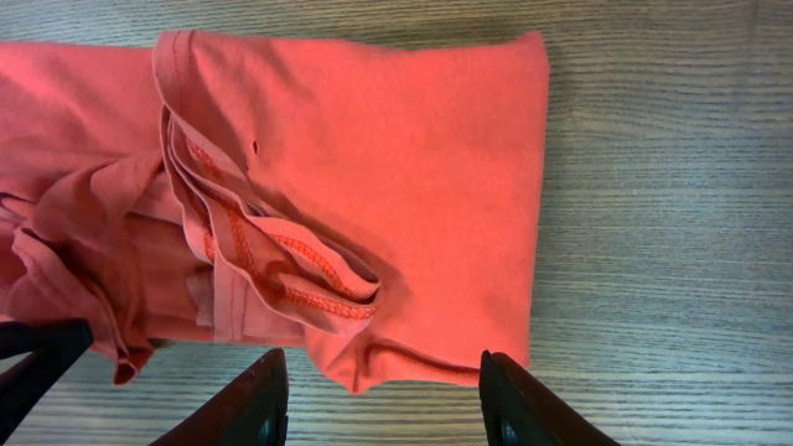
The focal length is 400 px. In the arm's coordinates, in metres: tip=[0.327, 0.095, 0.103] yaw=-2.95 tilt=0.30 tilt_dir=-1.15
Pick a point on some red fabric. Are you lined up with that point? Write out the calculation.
Red fabric: at (274, 193)
Going straight down, the gripper lands at: (407, 274)
Error right in the picture ~ -0.060 m
Error up in the picture ~ 0.035 m
Picture right, in the arm's axes = (cos(yaw), sin(yaw)) = (cos(-2.95), sin(-2.95)) = (-0.982, -0.190)
Picture up, in the arm's axes = (-sin(yaw), cos(yaw)) = (0.190, -0.982)
Move = error right * picture right + error up * picture up = -0.060 * (-0.982, -0.190) + 0.035 * (0.190, -0.982) = (0.066, -0.023) m
Target = tip + move = (0.327, 0.095) + (0.066, -0.023) = (0.393, 0.072) m
Length of the move = sqrt(0.066**2 + (-0.023)**2) = 0.070 m
Lined up (within 0.02 m)? 0.070 >= 0.02, so no
